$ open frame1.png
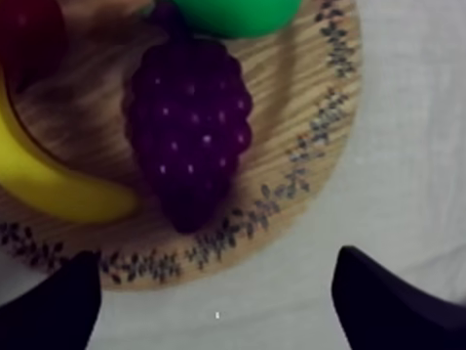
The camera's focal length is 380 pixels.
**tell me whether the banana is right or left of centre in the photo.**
left

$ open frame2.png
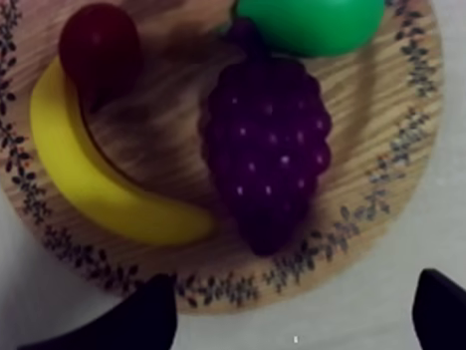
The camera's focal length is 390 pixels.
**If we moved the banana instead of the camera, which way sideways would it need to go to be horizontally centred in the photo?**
right

